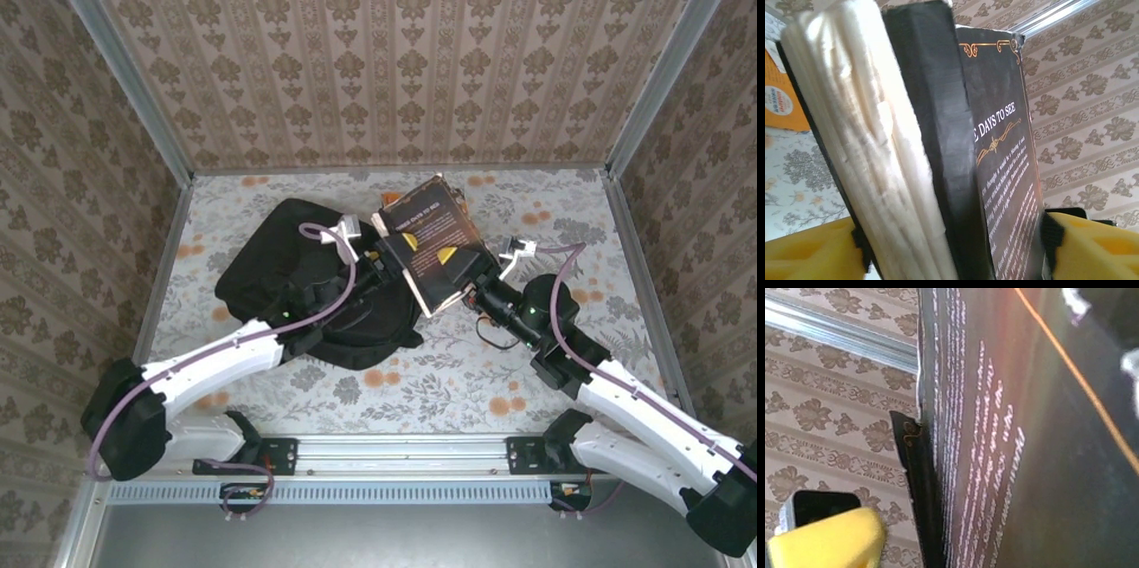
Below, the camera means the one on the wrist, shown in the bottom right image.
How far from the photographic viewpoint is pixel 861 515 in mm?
138

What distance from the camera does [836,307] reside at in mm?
844

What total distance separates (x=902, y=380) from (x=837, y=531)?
2.581 ft

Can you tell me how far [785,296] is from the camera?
0.837 metres

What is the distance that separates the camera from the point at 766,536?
71.4cm

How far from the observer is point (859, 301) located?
2.683 ft

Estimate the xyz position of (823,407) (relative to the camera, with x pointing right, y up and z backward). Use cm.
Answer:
(-24.7, 3.8, -83.3)

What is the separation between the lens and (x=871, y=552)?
0.427 ft

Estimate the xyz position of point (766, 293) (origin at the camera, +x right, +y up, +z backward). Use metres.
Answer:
(-0.353, 0.257, -0.833)

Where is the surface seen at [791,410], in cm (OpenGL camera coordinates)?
(-30.1, 3.2, -81.1)

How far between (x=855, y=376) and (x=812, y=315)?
0.464 feet

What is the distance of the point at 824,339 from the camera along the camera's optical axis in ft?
2.872

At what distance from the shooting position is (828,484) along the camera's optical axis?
781mm

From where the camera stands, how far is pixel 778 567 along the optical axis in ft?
0.427
